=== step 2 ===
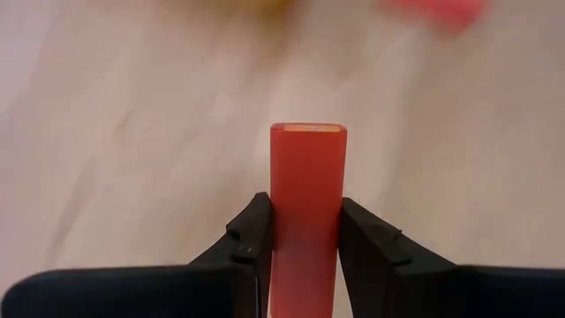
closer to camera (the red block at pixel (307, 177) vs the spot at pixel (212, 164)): red block at pixel (307, 177)
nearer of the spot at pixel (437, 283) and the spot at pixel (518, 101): spot at pixel (437, 283)
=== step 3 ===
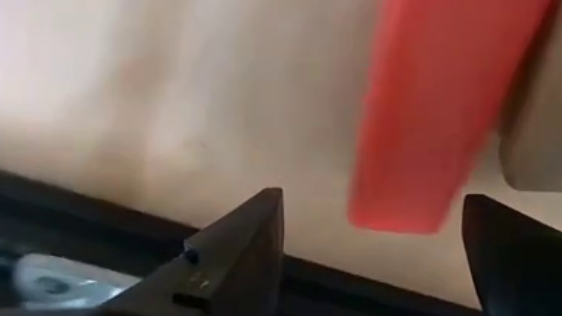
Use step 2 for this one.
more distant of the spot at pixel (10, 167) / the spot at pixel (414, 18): spot at pixel (414, 18)
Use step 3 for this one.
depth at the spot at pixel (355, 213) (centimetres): 10.8
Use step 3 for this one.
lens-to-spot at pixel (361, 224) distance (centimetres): 11.0
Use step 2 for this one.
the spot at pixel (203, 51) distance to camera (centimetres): 19.3
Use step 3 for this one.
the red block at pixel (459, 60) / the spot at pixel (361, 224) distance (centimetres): 5.0
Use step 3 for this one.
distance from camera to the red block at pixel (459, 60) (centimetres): 7.2
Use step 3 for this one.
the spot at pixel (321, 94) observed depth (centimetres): 10.2
